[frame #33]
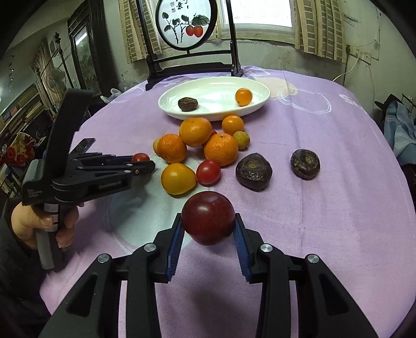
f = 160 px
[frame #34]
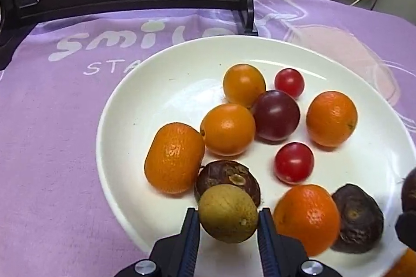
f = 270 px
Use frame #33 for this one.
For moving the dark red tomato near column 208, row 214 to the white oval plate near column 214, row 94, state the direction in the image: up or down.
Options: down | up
up
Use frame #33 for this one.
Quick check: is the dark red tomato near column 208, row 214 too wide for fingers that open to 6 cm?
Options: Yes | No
No
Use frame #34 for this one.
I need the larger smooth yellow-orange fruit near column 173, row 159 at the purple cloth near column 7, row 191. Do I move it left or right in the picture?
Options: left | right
left
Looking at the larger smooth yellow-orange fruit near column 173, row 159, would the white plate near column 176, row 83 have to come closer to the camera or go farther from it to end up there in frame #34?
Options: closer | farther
closer
